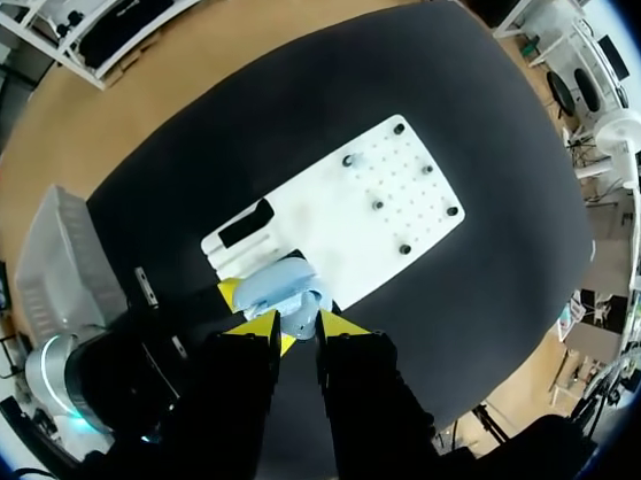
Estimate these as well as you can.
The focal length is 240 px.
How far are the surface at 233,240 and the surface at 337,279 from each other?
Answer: 121 mm
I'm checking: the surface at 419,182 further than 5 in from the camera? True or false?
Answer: True
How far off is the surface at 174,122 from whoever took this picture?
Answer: 269 mm
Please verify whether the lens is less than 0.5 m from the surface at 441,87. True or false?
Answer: True
